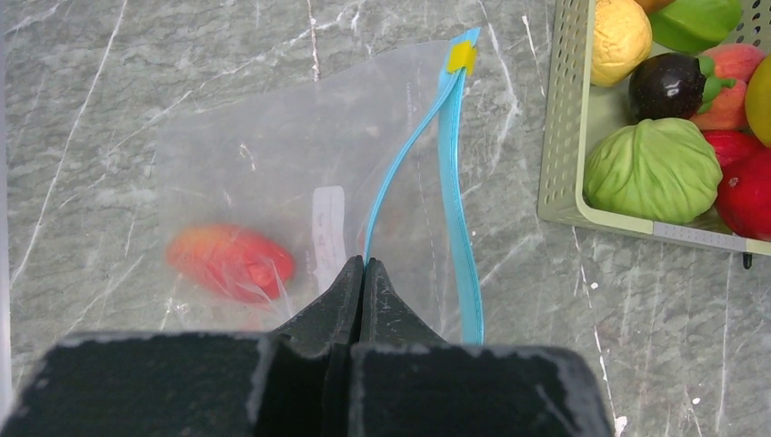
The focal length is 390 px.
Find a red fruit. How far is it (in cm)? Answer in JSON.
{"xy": [743, 204], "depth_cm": 29.7}
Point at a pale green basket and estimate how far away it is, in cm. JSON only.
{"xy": [585, 106], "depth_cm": 31.0}
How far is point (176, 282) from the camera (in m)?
0.337
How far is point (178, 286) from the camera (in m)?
0.336
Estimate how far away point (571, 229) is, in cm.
38.0
